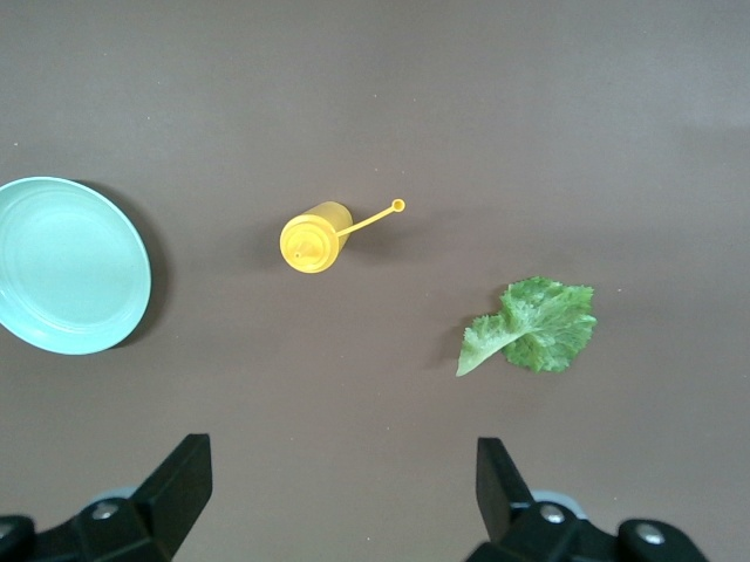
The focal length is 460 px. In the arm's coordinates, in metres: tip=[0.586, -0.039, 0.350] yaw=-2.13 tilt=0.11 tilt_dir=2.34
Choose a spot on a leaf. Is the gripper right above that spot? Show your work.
Leaf: at (543, 324)
Going straight down, the gripper lands at: (373, 265)
Error right in the image: about 0.188 m
Error up in the image: about -0.064 m
Image right, in the arm's axes = (cos(yaw), sin(yaw)) = (cos(-2.13), sin(-2.13)) = (-0.531, -0.848)
Image up, in the arm's axes = (-sin(yaw), cos(yaw)) = (0.848, -0.531)
Move = error right * image right + error up * image up = 0.188 * (-0.531, -0.848) + (-0.064) * (0.848, -0.531) = (-0.154, -0.125) m
Goal = tip + move = (0.586, -0.039) + (-0.154, -0.125) = (0.432, -0.164) m
Distance to move = sqrt((-0.154)^2 + (-0.125)^2) = 0.198 m
Lined up (within 0.02 m)? 0.198 >= 0.02, so no
